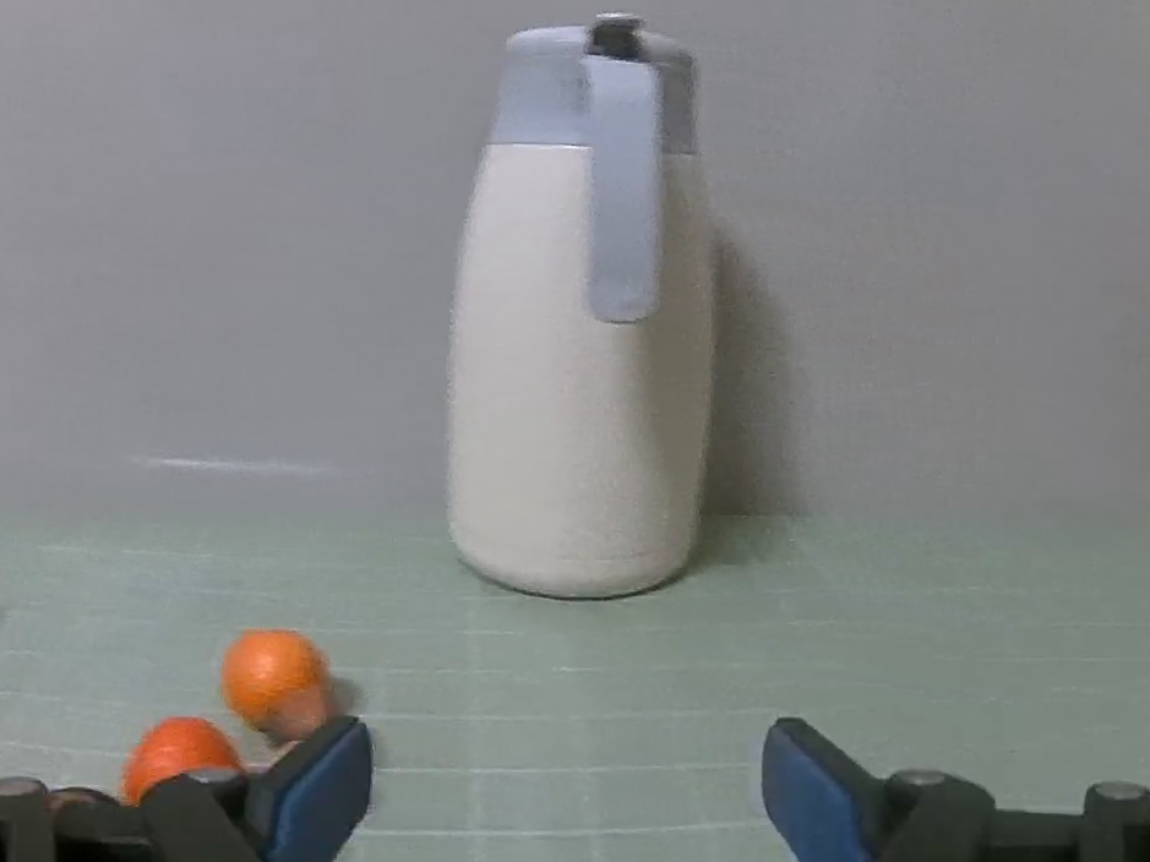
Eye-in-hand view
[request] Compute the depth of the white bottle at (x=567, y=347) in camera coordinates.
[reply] The camera is 38.3 centimetres from the white bottle at (x=567, y=347).
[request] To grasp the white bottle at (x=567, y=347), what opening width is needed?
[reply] 11.8 centimetres, roughly.
